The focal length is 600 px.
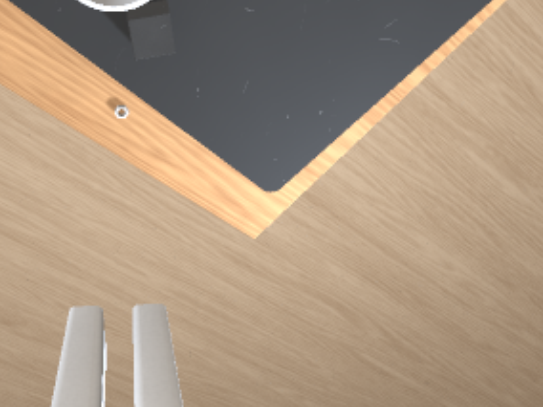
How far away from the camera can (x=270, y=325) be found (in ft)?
6.00

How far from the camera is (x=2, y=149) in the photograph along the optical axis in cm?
130.5

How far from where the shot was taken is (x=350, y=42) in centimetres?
47.9

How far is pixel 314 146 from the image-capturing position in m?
0.53

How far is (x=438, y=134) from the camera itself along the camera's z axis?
1.54 meters

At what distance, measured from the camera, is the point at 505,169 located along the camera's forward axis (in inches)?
64.96

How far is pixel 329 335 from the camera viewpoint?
1.90 metres
